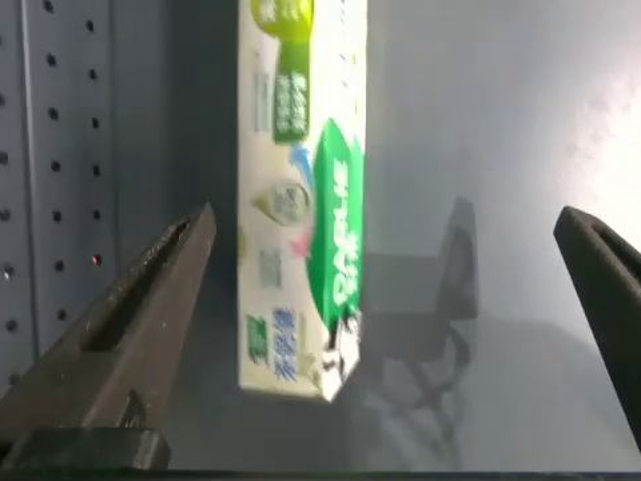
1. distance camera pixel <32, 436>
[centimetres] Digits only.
6.4
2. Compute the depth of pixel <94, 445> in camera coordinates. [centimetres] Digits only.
6.3
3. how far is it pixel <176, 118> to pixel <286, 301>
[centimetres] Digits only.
12.2
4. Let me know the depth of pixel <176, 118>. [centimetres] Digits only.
23.2
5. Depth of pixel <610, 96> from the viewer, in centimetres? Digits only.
17.5
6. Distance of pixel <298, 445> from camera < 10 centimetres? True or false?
false
